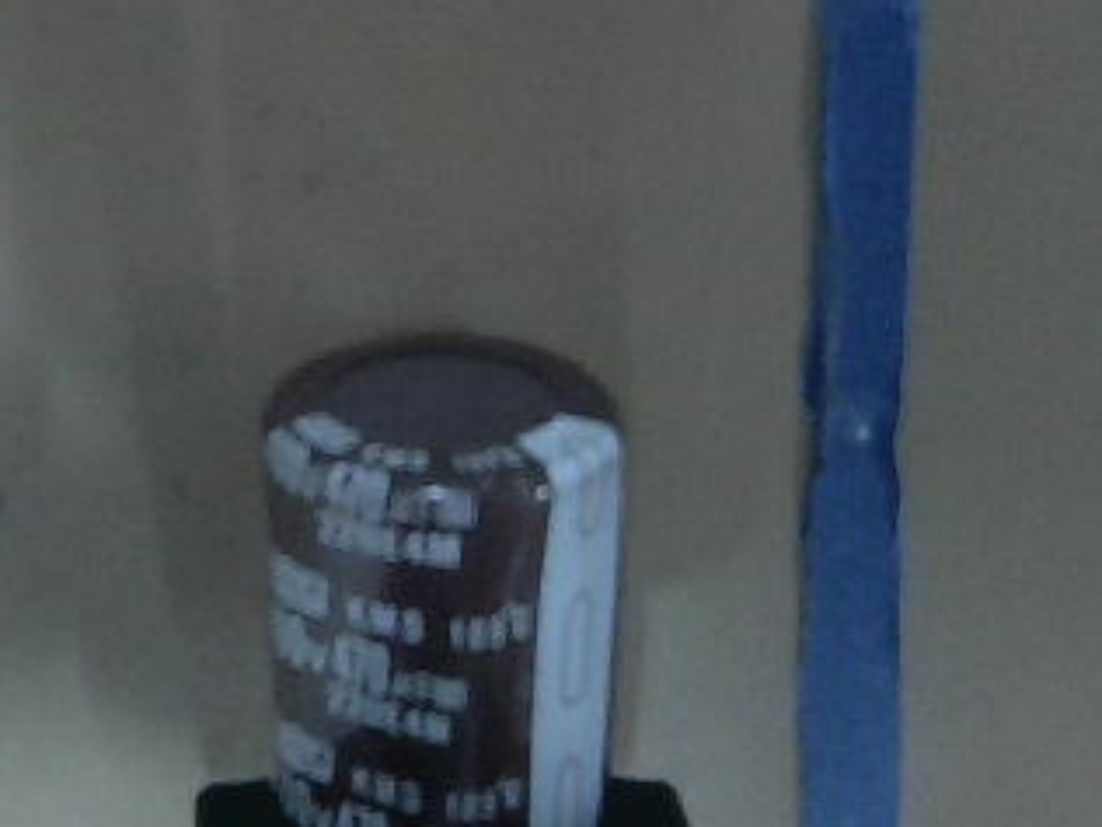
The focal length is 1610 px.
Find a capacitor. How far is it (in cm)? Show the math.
Pixel: (441, 465)
Opposite edges: (277, 666), (612, 666)
Apparent span = 612 - 277 = 335 px
Physical span: about 2.9 cm
Distance from the camera = focal length * physical span / apparent span = 1610 * 2.9 / 335 = 13.9 cm
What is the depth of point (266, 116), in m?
0.14
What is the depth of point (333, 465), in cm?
13.2
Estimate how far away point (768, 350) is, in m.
0.15
